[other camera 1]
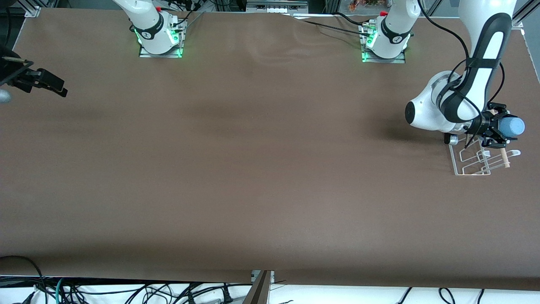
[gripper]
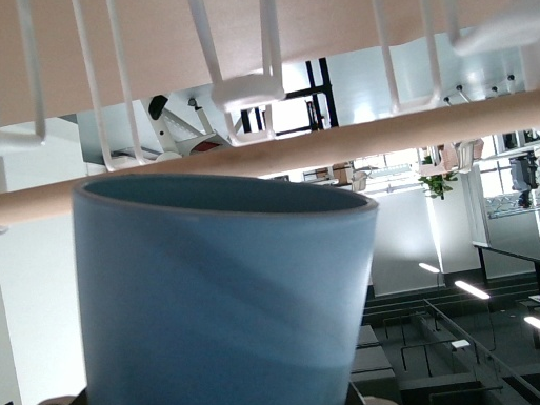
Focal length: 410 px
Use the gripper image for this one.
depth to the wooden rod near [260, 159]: 151 millimeters
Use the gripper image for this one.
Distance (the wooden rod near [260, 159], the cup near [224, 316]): 85 millimeters
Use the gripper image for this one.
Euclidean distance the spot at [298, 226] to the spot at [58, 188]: 124 millimeters
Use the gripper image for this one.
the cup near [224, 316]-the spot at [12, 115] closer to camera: the cup near [224, 316]
